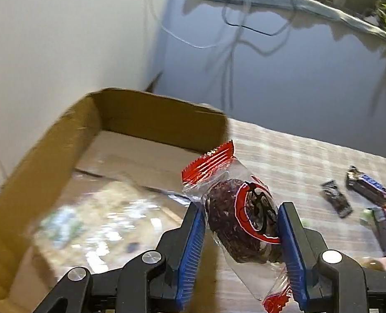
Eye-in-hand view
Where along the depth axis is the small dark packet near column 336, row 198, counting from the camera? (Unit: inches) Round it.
~11in
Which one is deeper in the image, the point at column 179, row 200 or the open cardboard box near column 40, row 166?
The point at column 179, row 200
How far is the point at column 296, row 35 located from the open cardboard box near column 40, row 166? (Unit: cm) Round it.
~69cm
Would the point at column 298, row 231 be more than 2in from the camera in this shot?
Yes
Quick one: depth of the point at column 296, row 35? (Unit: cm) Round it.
~62cm
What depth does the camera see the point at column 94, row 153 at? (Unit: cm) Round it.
~28cm
